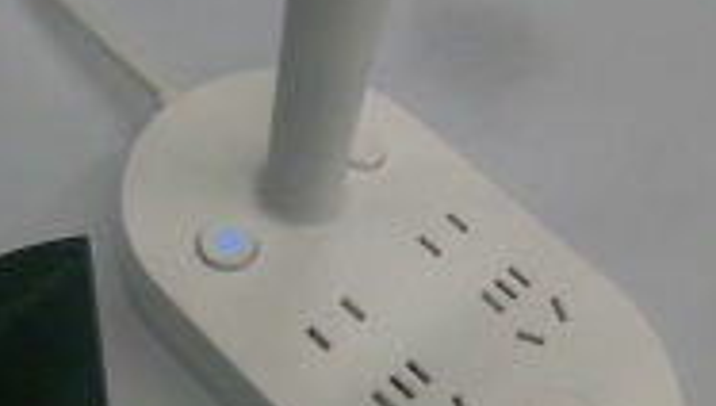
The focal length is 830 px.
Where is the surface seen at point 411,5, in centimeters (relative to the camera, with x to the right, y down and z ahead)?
(2.2, -8.1, 34.2)

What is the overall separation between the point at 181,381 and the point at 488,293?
3.50 inches

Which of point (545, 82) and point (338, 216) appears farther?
point (545, 82)

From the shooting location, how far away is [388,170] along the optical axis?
250 mm

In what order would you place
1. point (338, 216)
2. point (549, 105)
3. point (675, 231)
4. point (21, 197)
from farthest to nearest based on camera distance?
point (549, 105) → point (675, 231) → point (21, 197) → point (338, 216)

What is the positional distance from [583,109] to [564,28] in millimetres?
46

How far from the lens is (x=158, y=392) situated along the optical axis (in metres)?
0.232

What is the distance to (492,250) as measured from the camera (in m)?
0.239

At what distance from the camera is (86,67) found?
295mm

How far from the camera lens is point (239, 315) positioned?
0.215 m

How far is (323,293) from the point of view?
22.2cm

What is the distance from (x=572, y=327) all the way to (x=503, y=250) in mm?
29

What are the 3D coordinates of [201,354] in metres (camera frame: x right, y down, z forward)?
(-0.041, 0.040, 0.220)

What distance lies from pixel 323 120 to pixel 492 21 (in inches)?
6.61

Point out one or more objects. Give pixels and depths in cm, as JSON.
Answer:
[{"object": "small round button", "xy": [227, 247], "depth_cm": 22.3}, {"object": "stem", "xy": [335, 24], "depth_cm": 17.7}]

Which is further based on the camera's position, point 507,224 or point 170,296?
point 507,224

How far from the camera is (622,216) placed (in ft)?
0.970

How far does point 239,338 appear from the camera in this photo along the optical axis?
8.32 inches
